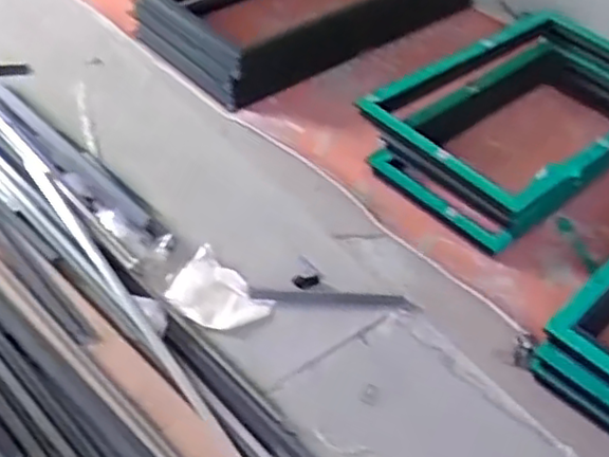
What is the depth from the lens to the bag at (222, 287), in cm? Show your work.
Edge pixels: (197, 249), (270, 315)
True span across the view ≈ 25.5 cm
Apparent span = √((270 - 197)² + (315 - 249)²) = 98 px
Focal length ≈ 710 px
Distance from the camera = focal length · true span / apparent span = 710 · 25.5 / 98 = 184.7 cm
